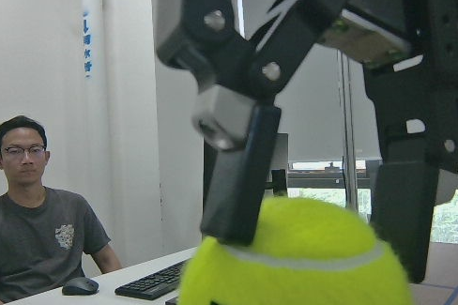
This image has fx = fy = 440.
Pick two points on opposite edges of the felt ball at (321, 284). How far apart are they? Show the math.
Physical size ≈ 6.1 cm
Edge pixels: (181, 284), (407, 284)
Apparent size = 407 − 181 = 226 px
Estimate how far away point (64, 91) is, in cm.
250.0
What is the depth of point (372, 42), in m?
0.142
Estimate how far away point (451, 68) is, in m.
0.140
